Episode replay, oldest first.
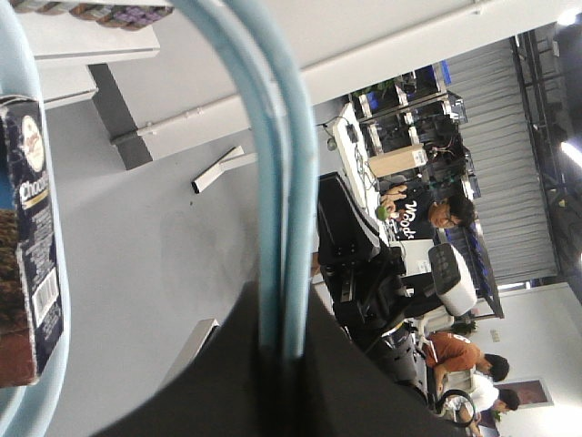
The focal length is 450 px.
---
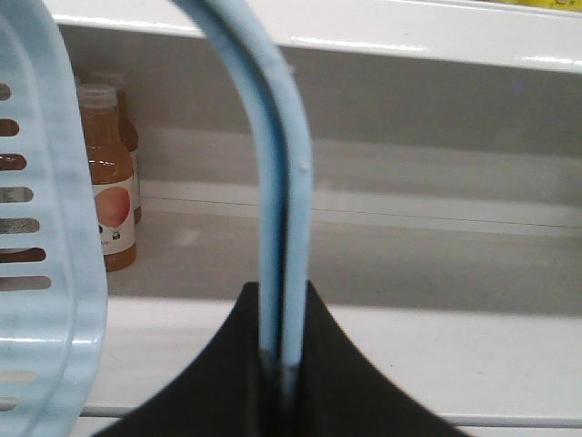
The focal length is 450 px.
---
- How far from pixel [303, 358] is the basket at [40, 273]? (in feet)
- Close to 0.6 feet.
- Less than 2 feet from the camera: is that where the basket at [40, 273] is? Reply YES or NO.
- YES
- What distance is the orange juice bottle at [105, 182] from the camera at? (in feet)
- It's 1.5 feet away.
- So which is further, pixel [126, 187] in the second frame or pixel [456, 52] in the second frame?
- Pixel [126, 187] in the second frame is farther.
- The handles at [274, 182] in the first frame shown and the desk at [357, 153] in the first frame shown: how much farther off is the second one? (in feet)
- 6.4 feet.
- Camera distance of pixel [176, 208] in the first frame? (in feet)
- Around 6.3 feet.
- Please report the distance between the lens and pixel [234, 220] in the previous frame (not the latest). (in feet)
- I'd say 8.0 feet.
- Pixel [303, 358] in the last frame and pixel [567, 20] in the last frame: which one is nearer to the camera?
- Pixel [303, 358] in the last frame is nearer the lens.
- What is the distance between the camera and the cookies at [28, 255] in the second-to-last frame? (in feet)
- Maybe 0.6 feet.
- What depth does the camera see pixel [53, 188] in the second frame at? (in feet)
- About 0.7 feet from the camera.
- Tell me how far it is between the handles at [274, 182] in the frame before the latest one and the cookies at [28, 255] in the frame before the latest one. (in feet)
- 0.5 feet
